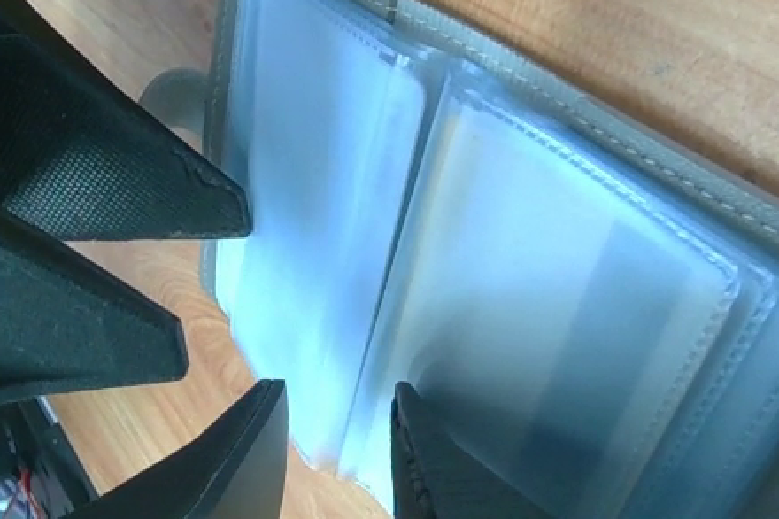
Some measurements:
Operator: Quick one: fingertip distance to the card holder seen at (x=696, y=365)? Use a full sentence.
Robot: The distance from the fingertips to the card holder seen at (x=696, y=365) is 70 mm.
